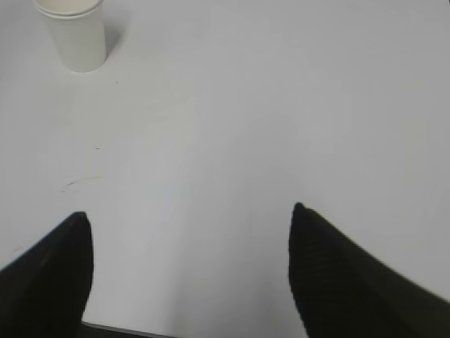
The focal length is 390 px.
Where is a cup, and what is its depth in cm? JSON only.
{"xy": [72, 21], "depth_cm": 40.8}
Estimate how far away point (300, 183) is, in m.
0.396
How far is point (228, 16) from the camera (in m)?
0.544
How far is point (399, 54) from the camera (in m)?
0.510
